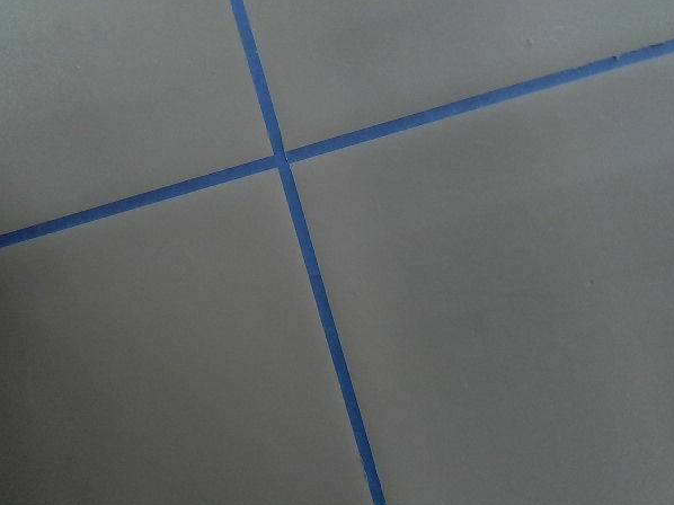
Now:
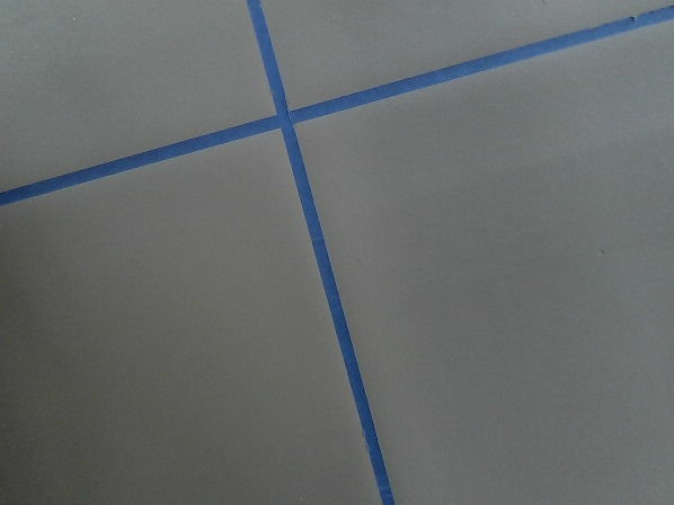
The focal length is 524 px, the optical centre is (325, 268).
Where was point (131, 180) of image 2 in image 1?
[134, 220]
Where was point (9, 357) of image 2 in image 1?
[17, 392]
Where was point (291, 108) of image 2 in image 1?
[287, 149]
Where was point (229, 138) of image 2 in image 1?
[228, 177]
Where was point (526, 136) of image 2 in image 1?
[515, 172]
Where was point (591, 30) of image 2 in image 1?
[575, 70]
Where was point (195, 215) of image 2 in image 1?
[196, 252]
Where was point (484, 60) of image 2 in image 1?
[472, 100]
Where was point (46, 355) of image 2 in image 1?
[53, 389]
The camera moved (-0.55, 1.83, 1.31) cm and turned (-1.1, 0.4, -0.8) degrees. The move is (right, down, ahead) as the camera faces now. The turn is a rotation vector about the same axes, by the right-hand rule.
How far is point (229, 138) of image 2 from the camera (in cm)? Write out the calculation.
In image 1: (228, 177)
Lens distortion: small
With the camera's turn undone = (228, 177) rotated by (1.1, -0.4, 0.8) degrees = (225, 165)
Shift in y = 165 - 138 = 27 px
Pixels from centre = 165 - 268 = -103 px
Depth = (focal length * move down - pixels from centre * move ahead) / shift = (524 * 1.83 - (-103) * 1.31) / 27 = (958.92 - (-134.93)) / 27 = 1093.85 / 27 = 40.5 cm
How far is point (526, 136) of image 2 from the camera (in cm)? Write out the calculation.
In image 1: (515, 172)
Lens distortion: small
With the camera's turn undone = (515, 172) rotated by (1.1, -0.4, 0.8) degrees = (513, 164)
Shift in y = 164 - 136 = 28 px
Pixels from centre = 164 - 268 = -104 px
Depth = (focal length * move down - pixels from centre * move ahead) / shift = (524 * 1.83 - (-104) * 1.31) / 28 = (958.92 - (-136.24)) / 28 = 1095.16 / 28 = 39.1 cm
